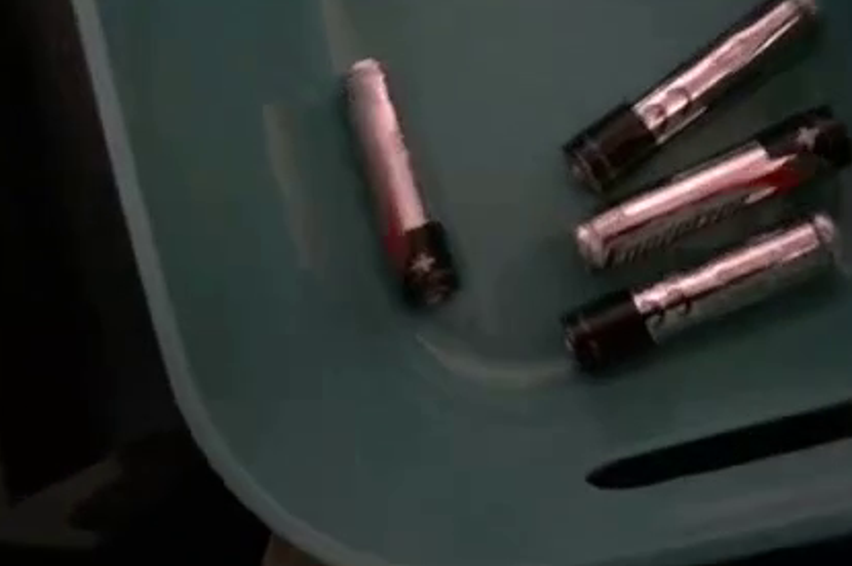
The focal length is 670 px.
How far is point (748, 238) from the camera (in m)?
0.109
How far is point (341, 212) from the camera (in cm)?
12.2
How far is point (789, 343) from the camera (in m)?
0.102
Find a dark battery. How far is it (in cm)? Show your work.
Position in the image: (641, 124)
Opposite edges: (573, 175), (814, 1)
Span in pixels = sqrt((814 - 573)^2 + (175 - 1)^2) = 297 px
True span: about 4.7 cm
Distance = focal length * true span / span in pixels = 670 * 4.7 / 297 = 10.6 cm
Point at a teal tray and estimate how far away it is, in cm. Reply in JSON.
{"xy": [208, 23], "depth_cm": 9.7}
